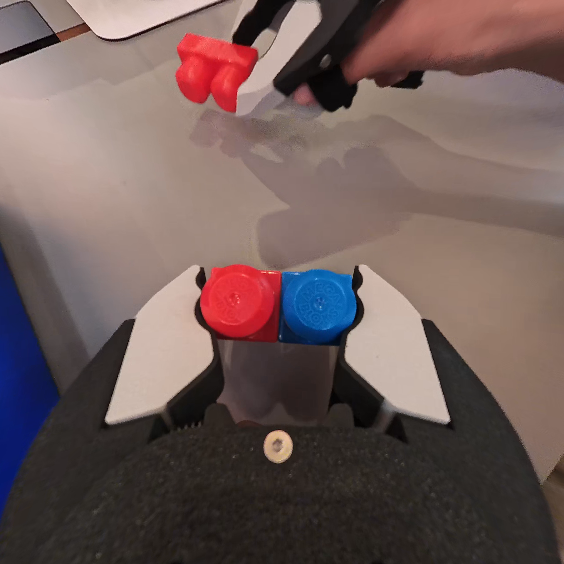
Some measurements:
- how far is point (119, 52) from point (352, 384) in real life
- Around 408 mm.
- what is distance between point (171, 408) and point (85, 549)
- Around 25 mm, point to point.
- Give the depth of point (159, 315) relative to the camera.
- I'd say 89 mm.
